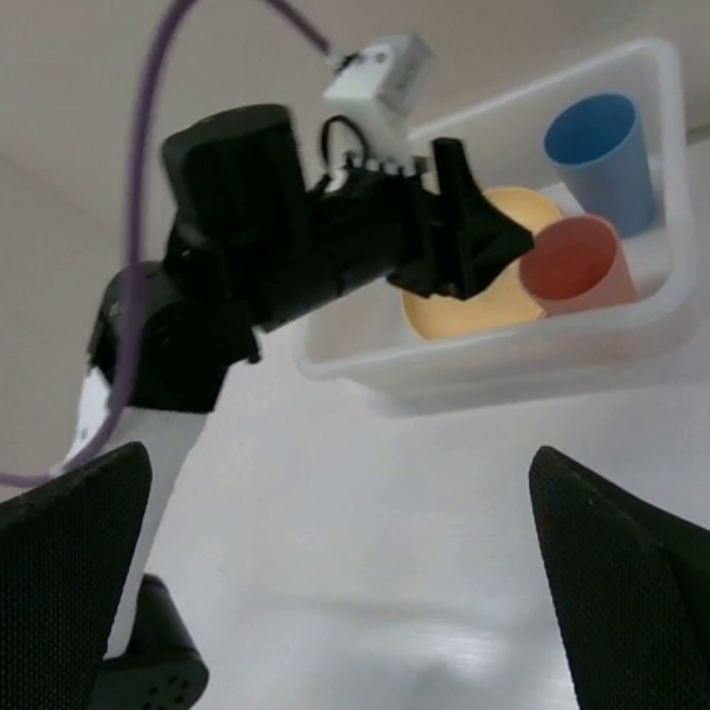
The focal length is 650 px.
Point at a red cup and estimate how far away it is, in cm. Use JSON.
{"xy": [574, 269], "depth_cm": 59.5}
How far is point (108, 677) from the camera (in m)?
0.395
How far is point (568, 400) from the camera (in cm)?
62.5
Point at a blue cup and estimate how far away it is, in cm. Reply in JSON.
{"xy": [598, 175], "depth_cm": 58.1}
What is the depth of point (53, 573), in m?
0.105
